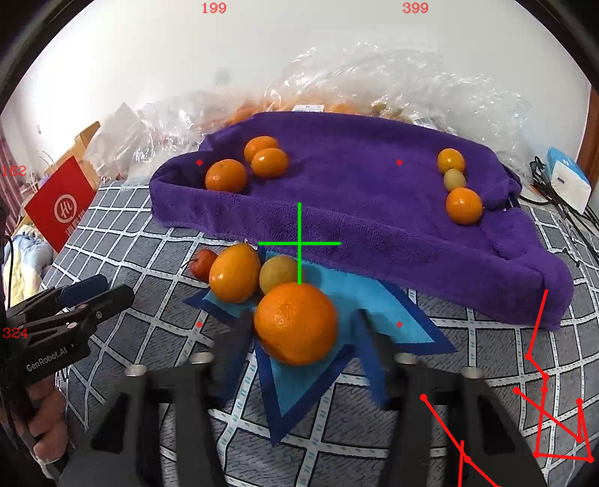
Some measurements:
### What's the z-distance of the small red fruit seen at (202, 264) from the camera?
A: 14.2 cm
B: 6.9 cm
A

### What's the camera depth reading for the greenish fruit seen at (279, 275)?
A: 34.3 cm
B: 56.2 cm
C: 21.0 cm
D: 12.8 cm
D

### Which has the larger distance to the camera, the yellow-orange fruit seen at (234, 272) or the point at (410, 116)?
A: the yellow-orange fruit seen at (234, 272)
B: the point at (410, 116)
B

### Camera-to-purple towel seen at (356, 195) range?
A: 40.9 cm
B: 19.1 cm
B

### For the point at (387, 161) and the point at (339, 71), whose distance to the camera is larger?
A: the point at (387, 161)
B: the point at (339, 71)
B

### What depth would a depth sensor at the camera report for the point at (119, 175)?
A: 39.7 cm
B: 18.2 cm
A

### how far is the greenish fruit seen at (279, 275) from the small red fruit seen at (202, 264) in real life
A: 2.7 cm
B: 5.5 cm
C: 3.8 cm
B

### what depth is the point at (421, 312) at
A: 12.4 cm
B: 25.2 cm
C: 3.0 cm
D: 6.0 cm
A

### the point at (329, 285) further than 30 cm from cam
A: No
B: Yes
A

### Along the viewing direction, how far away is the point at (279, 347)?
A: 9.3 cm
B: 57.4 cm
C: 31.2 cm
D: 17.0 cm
A

